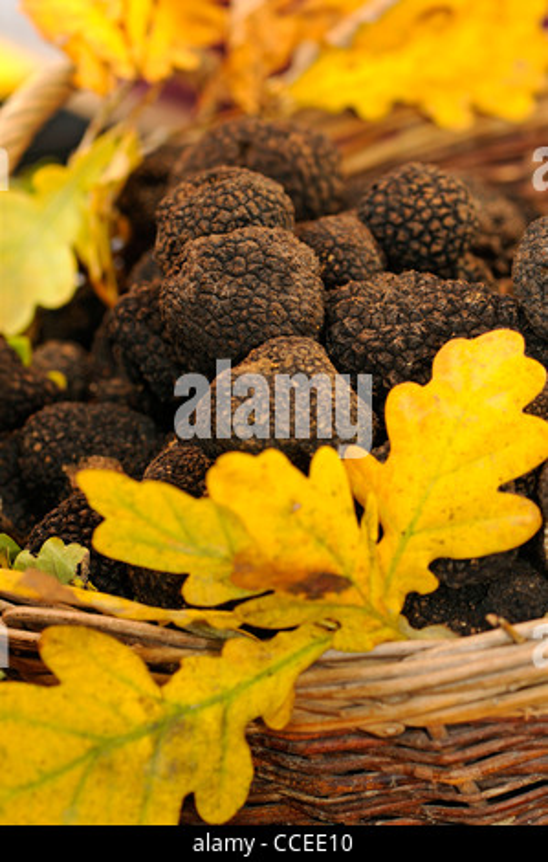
The distance between the lens and the black truffle @ (407, 323) is 37.2 centimetres.
The overall length of the black truffle @ (407, 323) works out to 5.0 centimetres.
